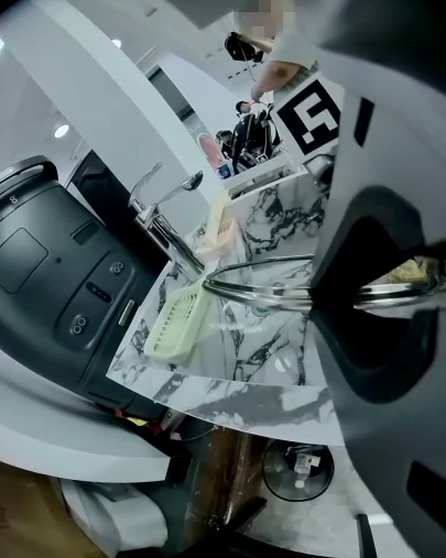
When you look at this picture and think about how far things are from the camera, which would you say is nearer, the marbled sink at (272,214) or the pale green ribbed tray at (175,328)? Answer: the pale green ribbed tray
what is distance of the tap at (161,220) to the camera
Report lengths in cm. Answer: 25.5 centimeters
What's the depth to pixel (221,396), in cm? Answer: 9.3 centimeters
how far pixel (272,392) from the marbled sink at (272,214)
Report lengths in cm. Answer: 40.6 centimeters
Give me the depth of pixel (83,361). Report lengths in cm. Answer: 35.1 centimeters
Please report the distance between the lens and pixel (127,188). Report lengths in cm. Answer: 55.3 centimeters
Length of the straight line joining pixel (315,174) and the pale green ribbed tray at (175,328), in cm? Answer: 25.7 centimeters
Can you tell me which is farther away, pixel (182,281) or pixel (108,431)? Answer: pixel (108,431)
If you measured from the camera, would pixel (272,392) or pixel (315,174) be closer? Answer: pixel (272,392)
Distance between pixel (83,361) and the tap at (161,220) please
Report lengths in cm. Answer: 43.7 centimeters
